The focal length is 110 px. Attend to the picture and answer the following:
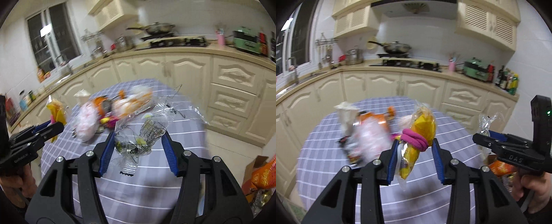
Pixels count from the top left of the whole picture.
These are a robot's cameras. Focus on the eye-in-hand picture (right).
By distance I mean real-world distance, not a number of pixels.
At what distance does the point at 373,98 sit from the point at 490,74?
125.3 centimetres

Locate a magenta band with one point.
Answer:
(414, 139)

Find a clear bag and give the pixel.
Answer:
(422,127)

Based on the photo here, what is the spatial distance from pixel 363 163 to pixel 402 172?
152 mm

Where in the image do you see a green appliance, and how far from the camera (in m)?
(476,70), 0.824 m

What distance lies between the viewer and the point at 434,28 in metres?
1.01

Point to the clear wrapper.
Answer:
(486, 124)

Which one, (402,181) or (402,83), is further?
(402,83)

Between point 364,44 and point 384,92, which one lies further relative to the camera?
point 364,44

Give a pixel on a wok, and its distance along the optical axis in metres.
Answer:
(397,47), 0.980 metres

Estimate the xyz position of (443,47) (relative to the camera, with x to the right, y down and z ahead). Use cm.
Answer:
(36.9, -87.9, 113.2)

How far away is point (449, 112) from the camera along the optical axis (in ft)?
3.23

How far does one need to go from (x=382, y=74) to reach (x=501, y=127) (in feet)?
4.62

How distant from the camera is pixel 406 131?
0.362ft

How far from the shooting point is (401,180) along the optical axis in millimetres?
104

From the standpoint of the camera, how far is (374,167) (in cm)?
6.7

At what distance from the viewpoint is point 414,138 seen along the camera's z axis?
0.349ft

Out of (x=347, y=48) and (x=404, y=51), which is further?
(x=347, y=48)

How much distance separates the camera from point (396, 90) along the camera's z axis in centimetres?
99.2

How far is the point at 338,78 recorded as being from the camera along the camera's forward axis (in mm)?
987

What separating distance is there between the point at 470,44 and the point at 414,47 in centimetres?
75.1

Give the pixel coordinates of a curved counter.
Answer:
(397, 69)

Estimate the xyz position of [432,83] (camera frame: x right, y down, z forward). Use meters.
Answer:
(0.155, -0.274, 0.884)
